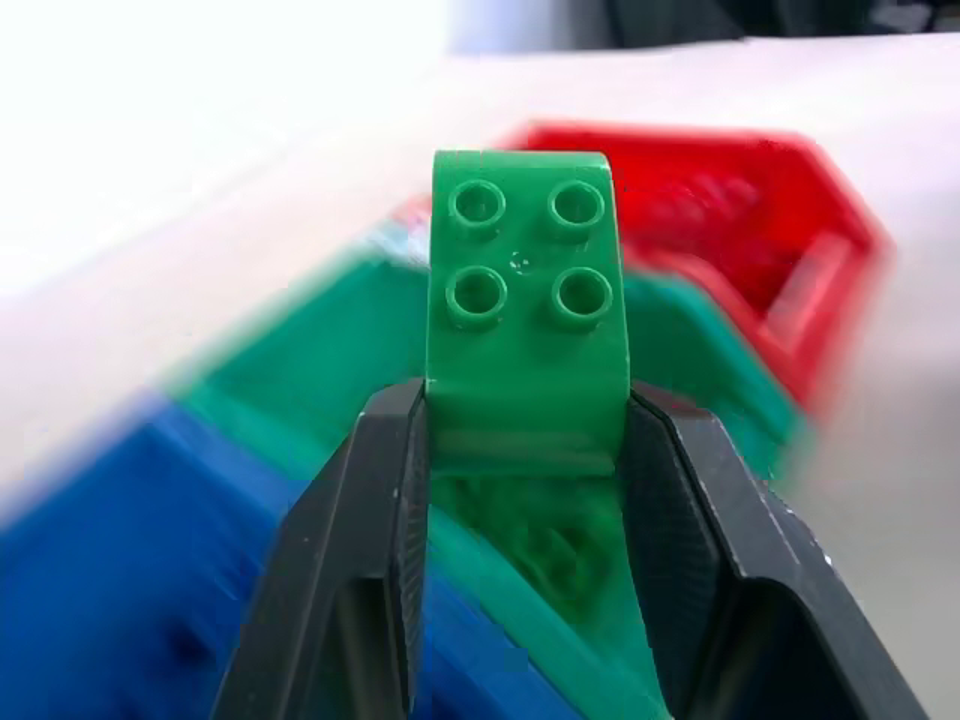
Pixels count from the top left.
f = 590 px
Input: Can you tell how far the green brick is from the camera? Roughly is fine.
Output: ~4 in
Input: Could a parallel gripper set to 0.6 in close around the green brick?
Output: no
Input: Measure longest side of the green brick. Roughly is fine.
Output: ~2 in
